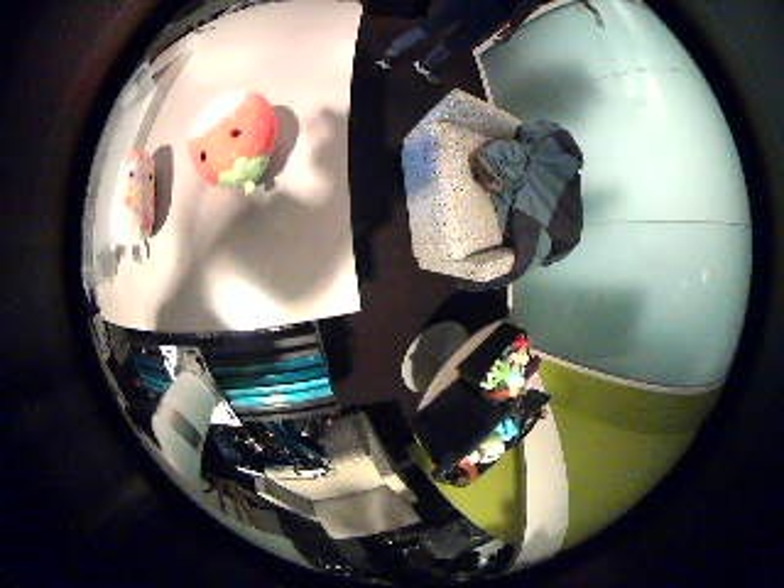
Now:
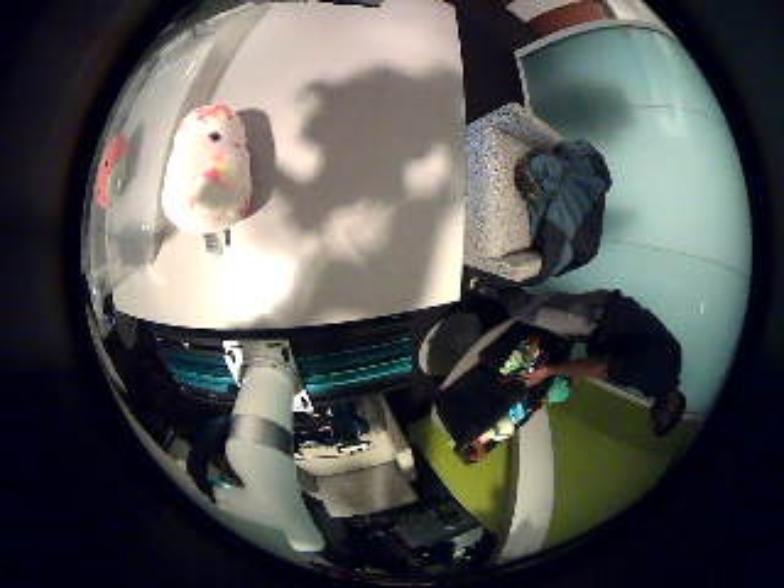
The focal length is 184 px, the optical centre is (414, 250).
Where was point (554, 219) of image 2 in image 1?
[524, 208]
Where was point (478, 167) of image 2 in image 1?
[427, 166]
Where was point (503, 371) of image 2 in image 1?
[485, 384]
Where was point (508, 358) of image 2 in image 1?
[490, 370]
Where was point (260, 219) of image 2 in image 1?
[165, 234]
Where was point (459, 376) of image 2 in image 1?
[437, 393]
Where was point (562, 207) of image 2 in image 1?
[531, 193]
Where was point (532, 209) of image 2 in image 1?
[498, 201]
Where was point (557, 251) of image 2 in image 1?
[531, 241]
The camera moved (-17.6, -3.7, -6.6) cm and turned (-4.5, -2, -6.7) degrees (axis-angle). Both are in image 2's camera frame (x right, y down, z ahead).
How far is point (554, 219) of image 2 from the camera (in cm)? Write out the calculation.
Match in image 1: (524, 208)
Lens distortion: too large to triangulate
Depth by eye ~ 87.3 cm
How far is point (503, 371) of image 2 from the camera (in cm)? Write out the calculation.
Match in image 1: (485, 384)
Lens distortion: too large to triangulate
Depth by eye ~ 73.3 cm
